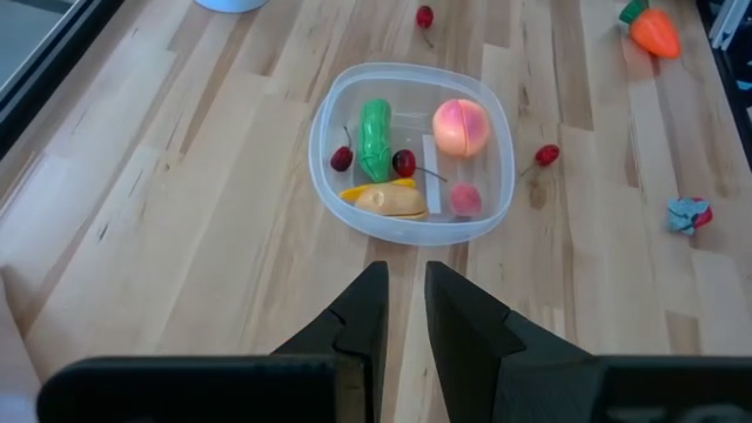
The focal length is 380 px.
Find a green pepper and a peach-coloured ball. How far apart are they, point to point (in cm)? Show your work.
Green pepper: at (374, 152), depth ≈ 32.8 cm
Peach-coloured ball: at (461, 116), depth ≈ 33.8 cm
Offset across the image ≈ 8.4 cm
Depth offset = 33.8 - 32.8 = 1.0 cm
Distance = sqrt(offset across the image^2 + depth offset^2) = sqrt(8.4^2 + 1.0^2) = 8.5 cm
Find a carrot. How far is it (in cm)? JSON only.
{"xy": [649, 21], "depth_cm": 47.9}
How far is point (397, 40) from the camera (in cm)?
43.9
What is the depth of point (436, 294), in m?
0.092
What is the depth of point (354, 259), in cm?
31.6
